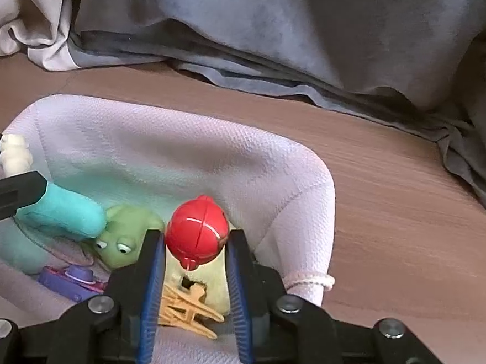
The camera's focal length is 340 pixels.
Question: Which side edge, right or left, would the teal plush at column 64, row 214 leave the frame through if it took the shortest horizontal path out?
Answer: left

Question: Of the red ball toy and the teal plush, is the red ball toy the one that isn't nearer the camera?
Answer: no

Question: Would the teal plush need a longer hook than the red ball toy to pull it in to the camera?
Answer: yes

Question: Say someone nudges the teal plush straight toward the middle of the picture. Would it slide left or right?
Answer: right

